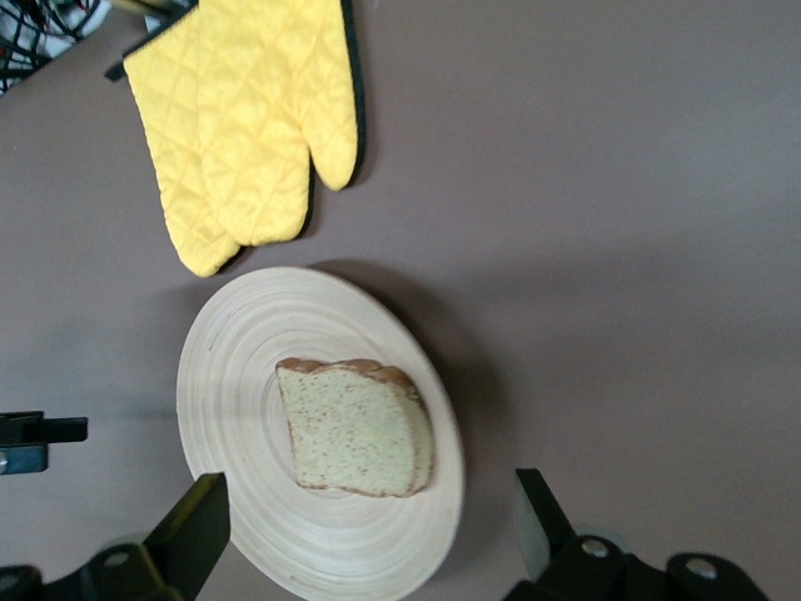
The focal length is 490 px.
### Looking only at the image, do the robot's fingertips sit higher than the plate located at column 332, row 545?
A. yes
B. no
A

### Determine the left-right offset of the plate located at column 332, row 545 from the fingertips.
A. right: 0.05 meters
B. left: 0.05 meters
B

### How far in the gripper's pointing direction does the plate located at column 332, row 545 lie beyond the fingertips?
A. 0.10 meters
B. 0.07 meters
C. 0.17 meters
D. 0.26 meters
D

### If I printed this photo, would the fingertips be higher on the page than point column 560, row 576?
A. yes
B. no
A

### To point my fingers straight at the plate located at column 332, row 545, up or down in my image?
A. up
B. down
B

